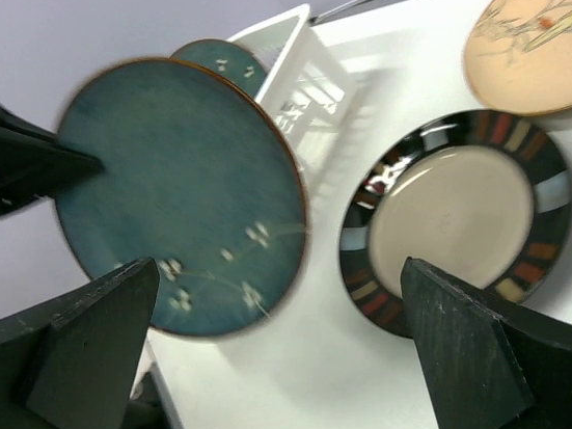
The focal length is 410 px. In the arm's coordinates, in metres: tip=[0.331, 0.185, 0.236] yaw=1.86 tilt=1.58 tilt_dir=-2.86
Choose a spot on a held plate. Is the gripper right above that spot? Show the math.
Held plate: pixel (182, 194)
Going straight down, the gripper lands at: (532, 397)
Error right in the image ≈ -0.112 m
Error up in the image ≈ 0.120 m
Image right, in the arm's axes = (cos(yaw), sin(yaw)) = (cos(1.86), sin(1.86)) = (-0.285, 0.958)
Image up, in the arm's axes = (-sin(yaw), cos(yaw)) = (-0.958, -0.285)
Move = error right × image right + error up × image up = -0.112 × (-0.285, 0.958) + 0.120 × (-0.958, -0.285) = (-0.083, -0.141) m
Goal = tip + move = (0.331, 0.185) + (-0.083, -0.141) = (0.248, 0.044) m
Length of the move = √((-0.083)² + (-0.141)²) = 0.164 m
Lined up (within 0.02 m)? 0.164 ≥ 0.02, so no
